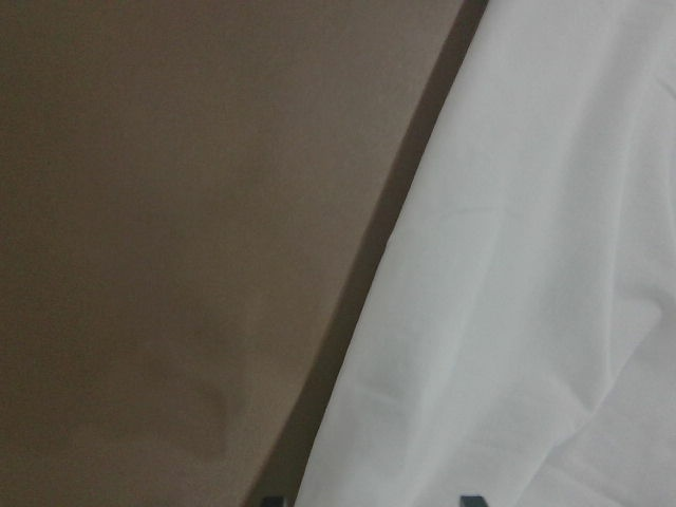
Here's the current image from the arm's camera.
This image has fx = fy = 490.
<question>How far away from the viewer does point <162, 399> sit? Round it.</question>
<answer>0.17 m</answer>
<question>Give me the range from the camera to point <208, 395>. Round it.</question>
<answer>0.17 m</answer>
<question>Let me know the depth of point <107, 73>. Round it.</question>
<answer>0.16 m</answer>
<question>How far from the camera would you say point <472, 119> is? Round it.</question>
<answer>0.22 m</answer>
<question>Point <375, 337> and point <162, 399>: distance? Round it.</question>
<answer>0.08 m</answer>
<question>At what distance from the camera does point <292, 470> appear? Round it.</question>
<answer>0.19 m</answer>
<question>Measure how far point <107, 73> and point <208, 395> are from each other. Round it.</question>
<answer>0.11 m</answer>
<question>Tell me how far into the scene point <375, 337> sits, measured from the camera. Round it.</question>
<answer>0.20 m</answer>
